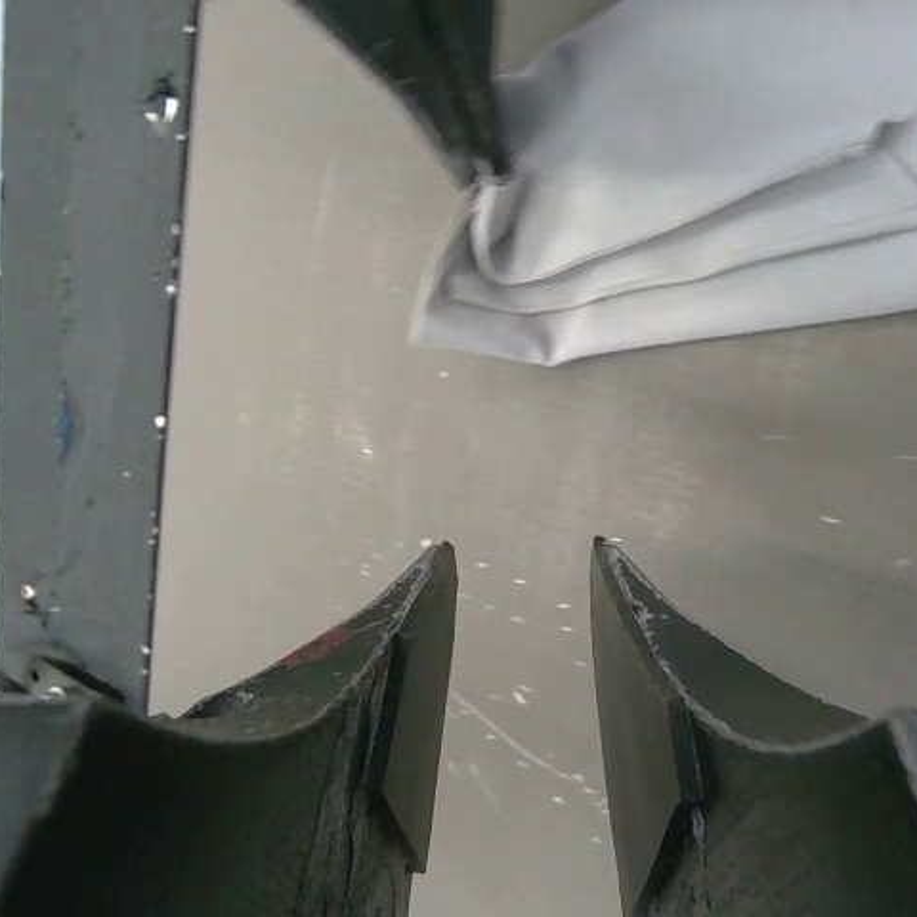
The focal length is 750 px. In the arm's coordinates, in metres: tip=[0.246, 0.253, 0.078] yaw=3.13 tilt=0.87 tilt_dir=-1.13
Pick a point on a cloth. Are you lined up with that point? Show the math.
Cloth: at (738, 167)
Spot straight below the gripper: (633, 514)
Error right in the picture ≈ 0.027 m
Error up in the picture ≈ 0.088 m
Picture right, in the arm's axes = (cos(yaw), sin(yaw)) = (cos(3.13), sin(3.13)) = (-1.000, 0.012)
Picture up, in the arm's axes = (-sin(yaw), cos(yaw)) = (-0.012, -1.000)
Move = error right · picture right + error up · picture up = 0.027 · (-1.000, 0.012) + 0.088 · (-0.012, -1.000) = (-0.028, -0.088) m
Target = tip + move = (0.246, 0.253) + (-0.028, -0.088) = (0.218, 0.165) m
Distance to move = √((-0.028)² + (-0.088)²) = 0.092 m
Lined up (within 0.02 m)? 0.092 ≥ 0.02, so no
